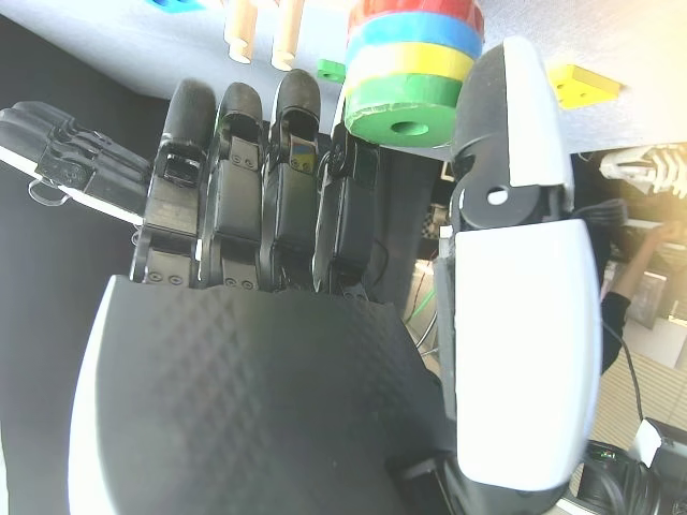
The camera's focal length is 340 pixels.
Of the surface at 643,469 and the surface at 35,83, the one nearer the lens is the surface at 35,83.
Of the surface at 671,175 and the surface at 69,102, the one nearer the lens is the surface at 69,102.
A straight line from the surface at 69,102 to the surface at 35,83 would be 0.045 m long.
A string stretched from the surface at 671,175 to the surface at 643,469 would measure 0.694 m.
